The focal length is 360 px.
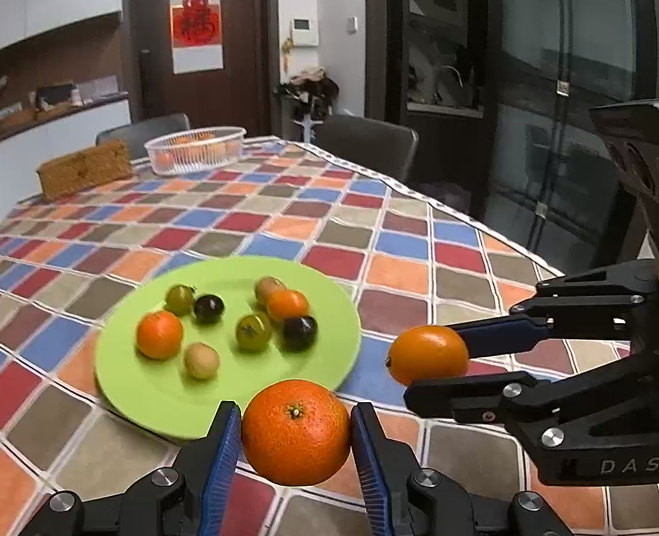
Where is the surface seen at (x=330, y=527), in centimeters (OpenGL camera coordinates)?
(0.4, -14.0, -15.7)

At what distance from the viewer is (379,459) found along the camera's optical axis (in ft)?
0.276

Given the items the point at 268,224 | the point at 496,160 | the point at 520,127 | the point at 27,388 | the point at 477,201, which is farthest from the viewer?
the point at 477,201

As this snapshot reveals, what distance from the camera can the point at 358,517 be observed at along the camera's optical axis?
0.163m

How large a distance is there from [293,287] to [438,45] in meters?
3.034

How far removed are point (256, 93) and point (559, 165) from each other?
198.1 cm

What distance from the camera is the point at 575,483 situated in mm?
69

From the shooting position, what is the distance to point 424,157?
2.251 metres

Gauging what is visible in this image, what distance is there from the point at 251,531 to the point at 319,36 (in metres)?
2.620

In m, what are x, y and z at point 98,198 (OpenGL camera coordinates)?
(-0.507, 0.175, -0.664)

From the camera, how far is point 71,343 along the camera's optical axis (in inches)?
10.69

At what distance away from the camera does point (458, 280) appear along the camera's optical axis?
0.393 m

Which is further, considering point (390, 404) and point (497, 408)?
point (390, 404)

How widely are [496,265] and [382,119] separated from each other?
1.734 metres

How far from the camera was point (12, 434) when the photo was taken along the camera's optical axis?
0.172 m

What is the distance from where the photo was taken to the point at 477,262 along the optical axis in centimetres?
43.3

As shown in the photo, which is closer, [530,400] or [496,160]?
[530,400]

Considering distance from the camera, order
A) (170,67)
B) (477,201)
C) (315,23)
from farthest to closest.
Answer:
(315,23) → (170,67) → (477,201)

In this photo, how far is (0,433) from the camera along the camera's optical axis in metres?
0.170

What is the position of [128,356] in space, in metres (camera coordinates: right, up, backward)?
(-0.160, -0.067, -0.245)

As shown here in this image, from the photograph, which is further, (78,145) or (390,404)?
(78,145)

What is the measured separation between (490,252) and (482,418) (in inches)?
15.53

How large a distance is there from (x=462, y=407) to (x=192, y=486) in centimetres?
9.9
